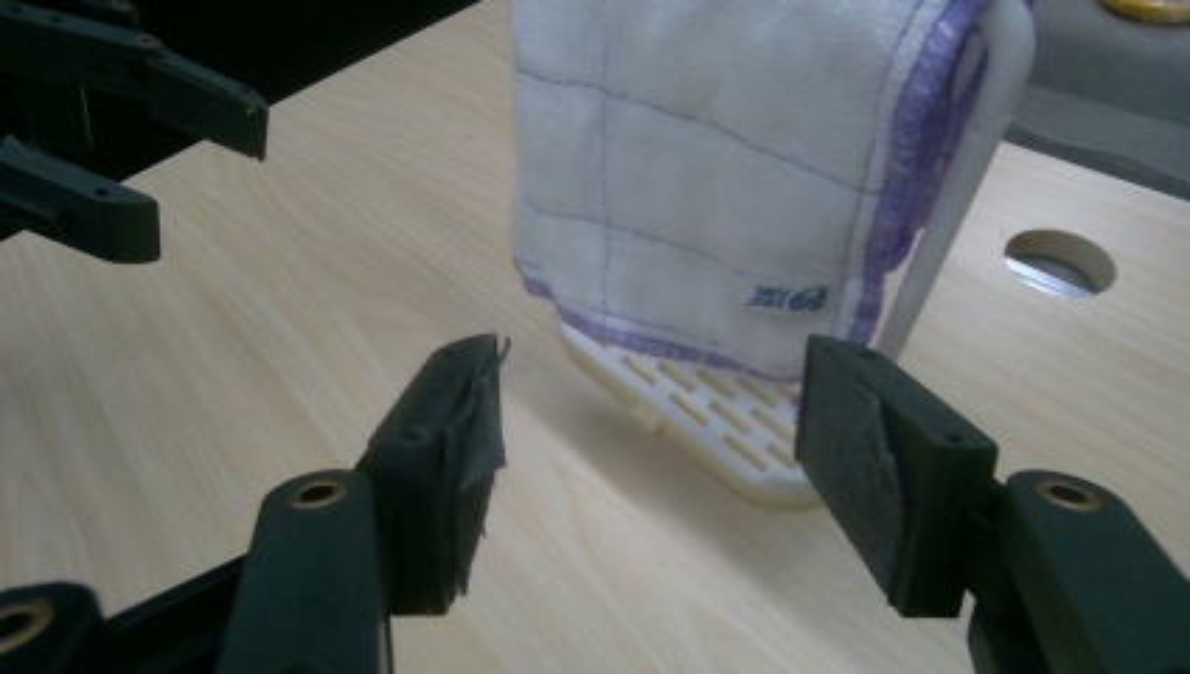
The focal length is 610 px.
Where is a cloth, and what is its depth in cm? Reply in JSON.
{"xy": [742, 127], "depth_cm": 15.9}
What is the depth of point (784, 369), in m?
0.196
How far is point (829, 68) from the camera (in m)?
0.139
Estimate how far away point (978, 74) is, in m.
0.128
